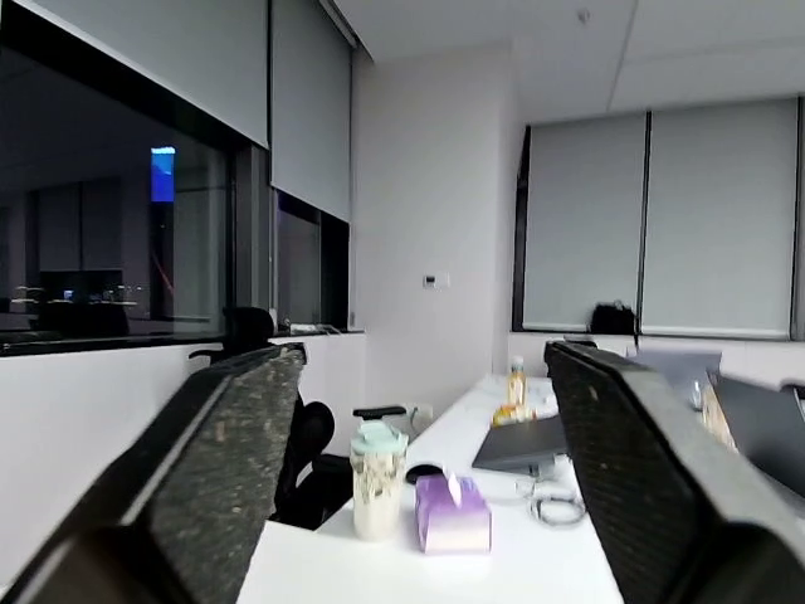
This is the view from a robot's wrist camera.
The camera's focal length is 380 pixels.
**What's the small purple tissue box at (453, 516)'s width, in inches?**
4.2 inches

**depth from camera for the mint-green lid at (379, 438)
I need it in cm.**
56.0 centimeters

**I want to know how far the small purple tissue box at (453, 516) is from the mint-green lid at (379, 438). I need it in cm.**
14.7 centimeters

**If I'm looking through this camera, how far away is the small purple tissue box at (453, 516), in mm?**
527 millimeters

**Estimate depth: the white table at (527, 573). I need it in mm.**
495 millimeters

